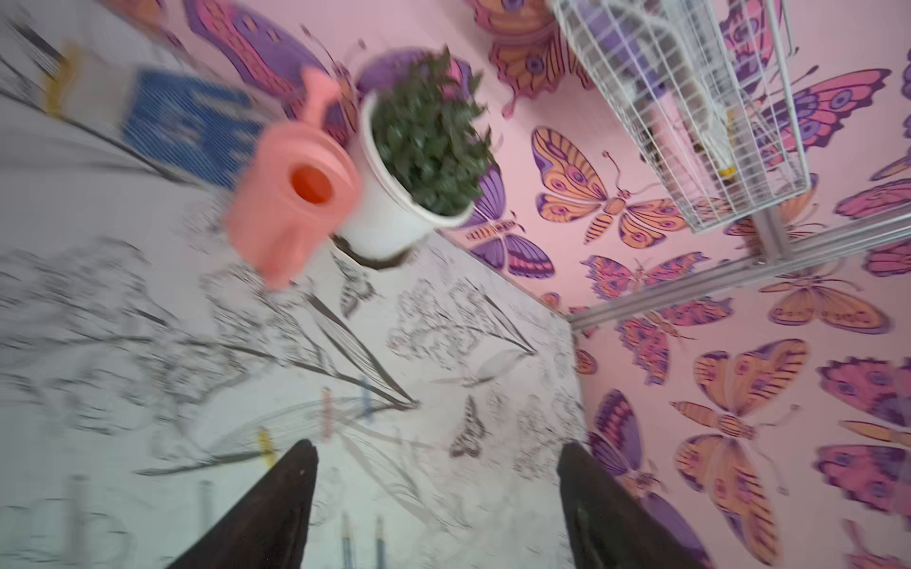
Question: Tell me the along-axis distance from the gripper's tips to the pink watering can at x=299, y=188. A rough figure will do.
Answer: approx. 9 in

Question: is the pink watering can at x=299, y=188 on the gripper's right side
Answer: nope

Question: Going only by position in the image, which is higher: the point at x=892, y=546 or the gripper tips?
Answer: the gripper tips

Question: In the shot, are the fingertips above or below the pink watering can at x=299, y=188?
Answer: below

